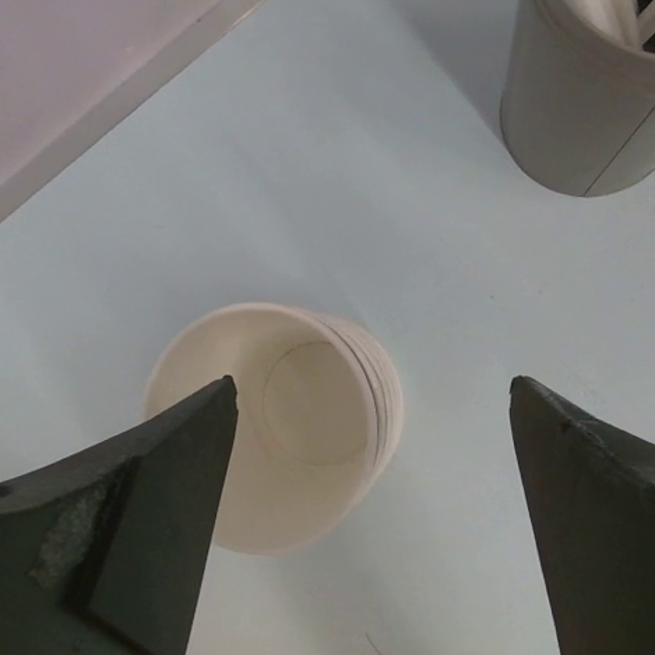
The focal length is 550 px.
Question: How far does the grey holder at column 598, row 111 sit from the gripper fingertips?
Answer: 16.0 centimeters.

